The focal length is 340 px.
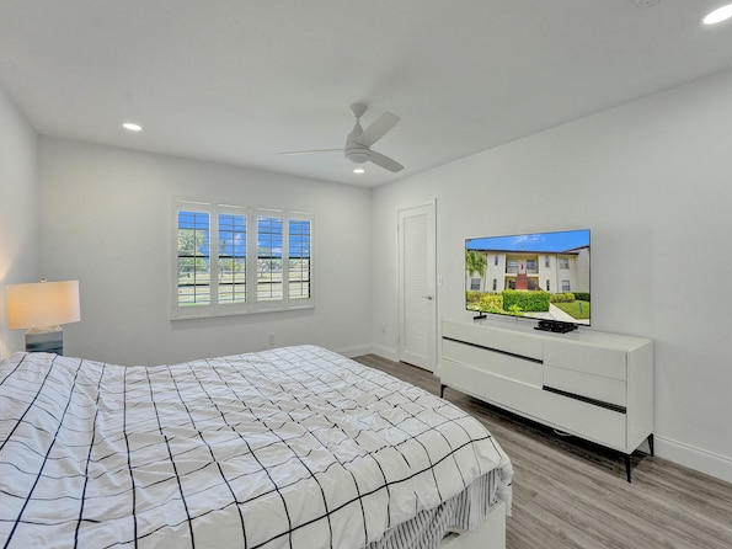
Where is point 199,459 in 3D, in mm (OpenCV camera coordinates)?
(-609, 680, 1274)

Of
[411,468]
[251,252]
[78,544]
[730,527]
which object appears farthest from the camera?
[251,252]

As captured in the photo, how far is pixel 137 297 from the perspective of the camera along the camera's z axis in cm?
369

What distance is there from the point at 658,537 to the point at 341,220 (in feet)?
14.3

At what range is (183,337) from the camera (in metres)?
3.93

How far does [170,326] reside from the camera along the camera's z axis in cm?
385

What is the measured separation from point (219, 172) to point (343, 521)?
3.99m

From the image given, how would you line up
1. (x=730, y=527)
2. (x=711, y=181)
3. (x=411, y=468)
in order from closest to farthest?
(x=411, y=468)
(x=730, y=527)
(x=711, y=181)

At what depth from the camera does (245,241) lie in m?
4.29

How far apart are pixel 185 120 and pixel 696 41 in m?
3.54

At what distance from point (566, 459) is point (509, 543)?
3.19 feet

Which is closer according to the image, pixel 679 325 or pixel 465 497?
pixel 465 497

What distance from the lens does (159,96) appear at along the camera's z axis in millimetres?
2538

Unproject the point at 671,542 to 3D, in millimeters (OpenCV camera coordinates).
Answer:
(1538, 1347, 1701)

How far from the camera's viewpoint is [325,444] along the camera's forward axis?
1383mm

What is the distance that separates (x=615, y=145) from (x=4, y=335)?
470 cm

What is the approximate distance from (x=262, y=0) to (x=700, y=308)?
3.21 meters

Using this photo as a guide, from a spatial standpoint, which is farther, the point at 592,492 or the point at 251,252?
the point at 251,252

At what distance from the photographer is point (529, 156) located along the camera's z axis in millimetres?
3244

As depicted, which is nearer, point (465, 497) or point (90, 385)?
point (465, 497)

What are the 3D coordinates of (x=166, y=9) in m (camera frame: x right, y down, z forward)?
(-0.97, -1.30, 1.69)

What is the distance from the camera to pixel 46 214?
3293 millimetres

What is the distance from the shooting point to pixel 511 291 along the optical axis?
3136 mm
